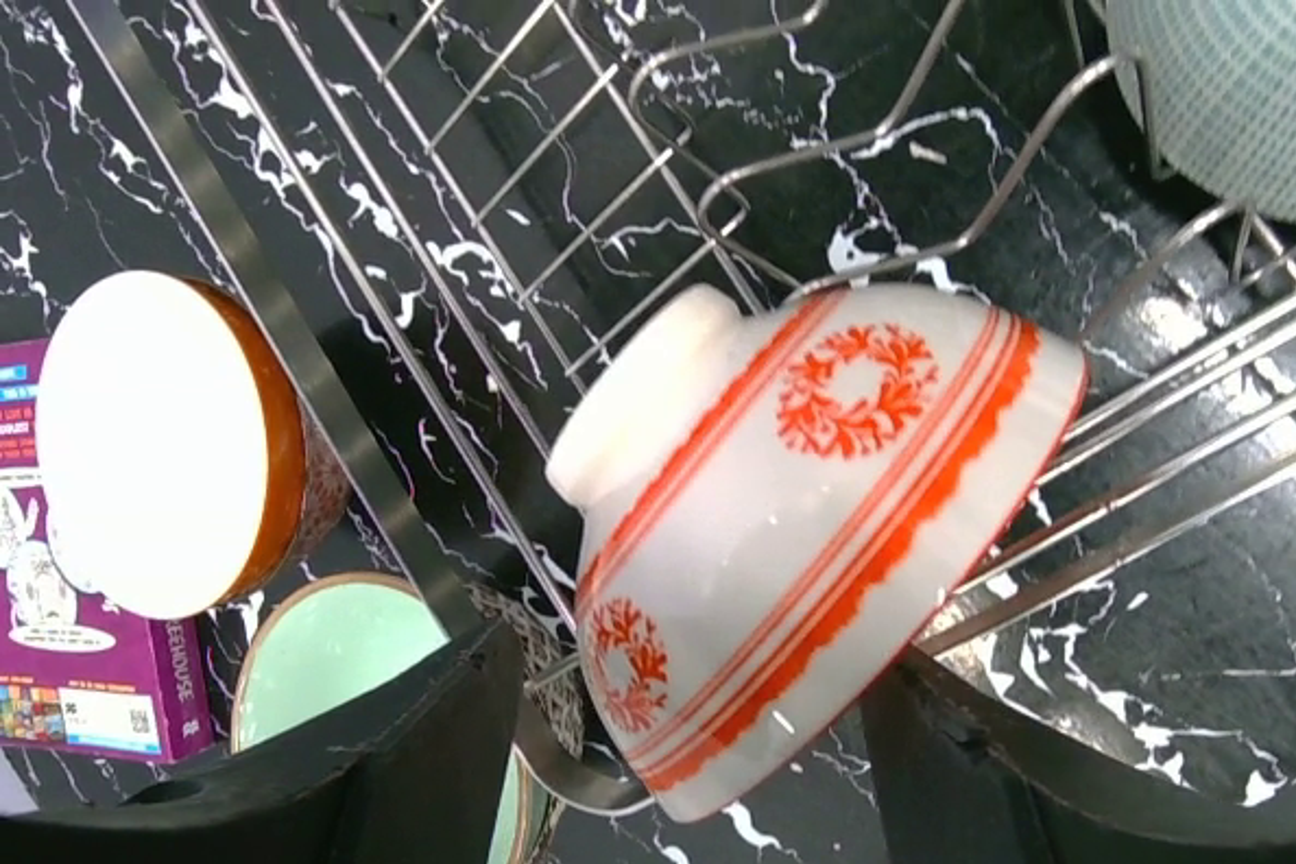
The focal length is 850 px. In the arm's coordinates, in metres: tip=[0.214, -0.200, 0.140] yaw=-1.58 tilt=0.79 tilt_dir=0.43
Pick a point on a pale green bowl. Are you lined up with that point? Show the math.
Pale green bowl: pixel (352, 631)
Going straight down, the gripper lands at: (690, 641)
Gap right in the picture ≈ -0.154 m
Gap up in the picture ≈ -0.037 m
Picture right, in the arm's axes = (cos(yaw), sin(yaw)) = (cos(-1.58), sin(-1.58)) = (-0.009, -1.000)
Picture up, in the arm's axes = (-sin(yaw), cos(yaw)) = (1.000, -0.009)
Move = gap right · picture right + gap up · picture up = -0.154 · (-0.009, -1.000) + (-0.037) · (1.000, -0.009) = (-0.036, 0.154) m
New position = tip + move = (0.214, -0.200) + (-0.036, 0.154) = (0.178, -0.046) m
Distance to move = √((-0.036)² + 0.154²) = 0.158 m
Lined up (within 0.02 m)? 0.158 ≥ 0.02, so no
